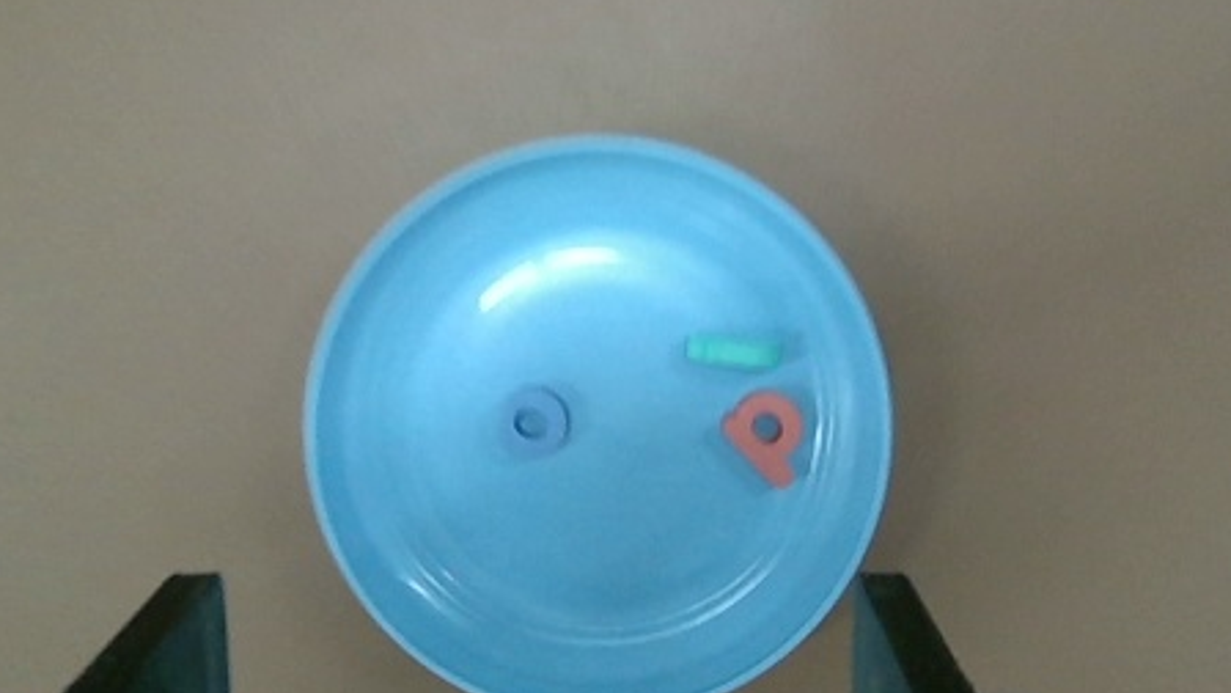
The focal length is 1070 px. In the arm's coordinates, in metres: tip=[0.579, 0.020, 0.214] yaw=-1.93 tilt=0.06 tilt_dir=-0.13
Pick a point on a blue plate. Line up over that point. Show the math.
Blue plate: pixel (597, 422)
Going straight down, the gripper lands at: (592, 353)
Error right in the image ≈ 0.002 m
Error up in the image ≈ -0.024 m
Image right, in the arm's axes = (cos(yaw), sin(yaw)) = (cos(-1.93), sin(-1.93)) = (-0.352, -0.936)
Image up, in the arm's axes = (-sin(yaw), cos(yaw)) = (0.936, -0.352)
Move = error right × image right + error up × image up = 0.002 × (-0.352, -0.936) + (-0.024) × (0.936, -0.352) = (-0.023, 0.007) m
Target = tip + move = (0.579, 0.020) + (-0.023, 0.007) = (0.556, 0.027) m
Length of the move = √((-0.023)² + 0.007²) = 0.024 m
Already lined up (within 0.02 m)? 0.024 ≥ 0.02, so no
